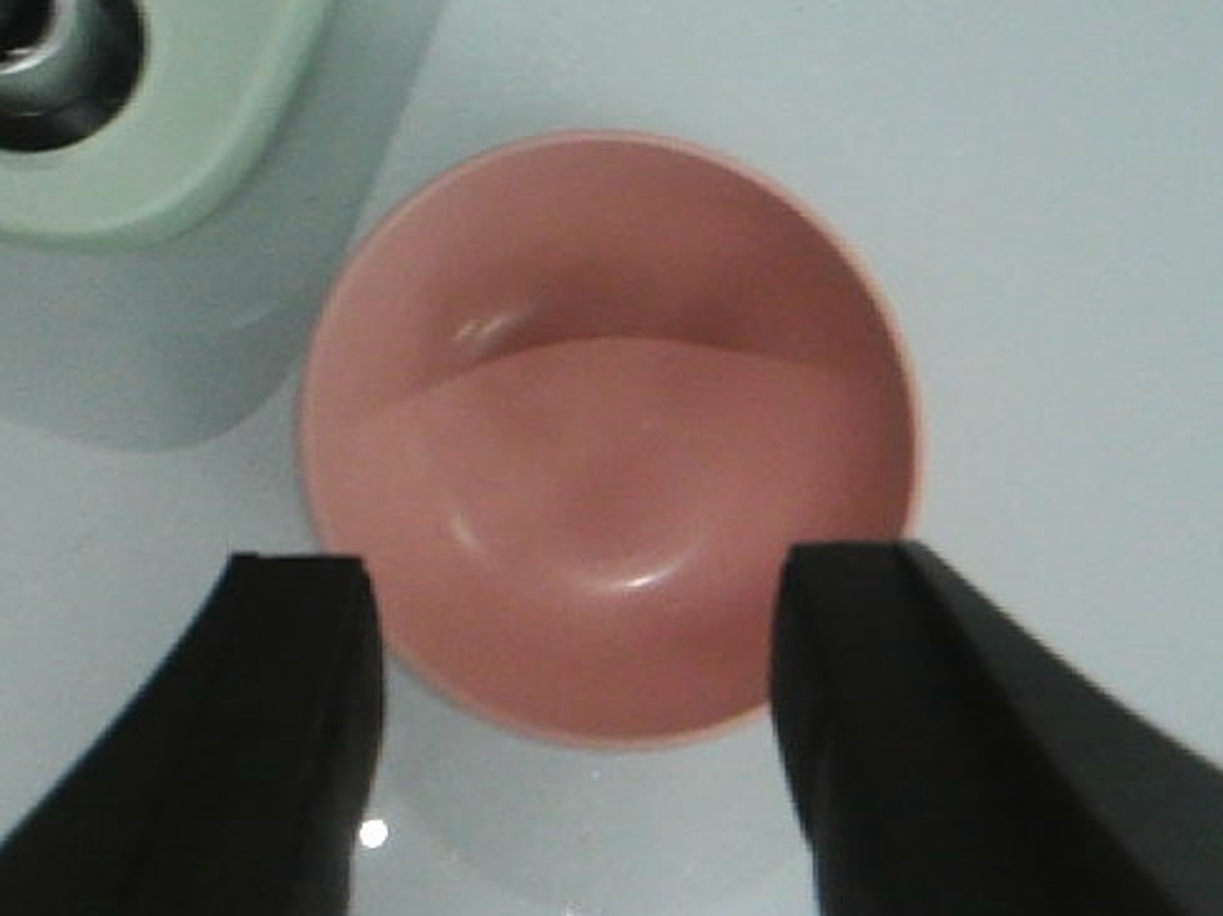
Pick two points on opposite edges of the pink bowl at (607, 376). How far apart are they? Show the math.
Physical size ≈ 13.3 cm
Edge pixels: (409, 660), (787, 199)
Size in pixels = √((787 - 409)² + (660 - 199)²) = 596 px
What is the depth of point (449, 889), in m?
0.30
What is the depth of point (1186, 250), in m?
0.34
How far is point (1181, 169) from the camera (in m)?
0.35
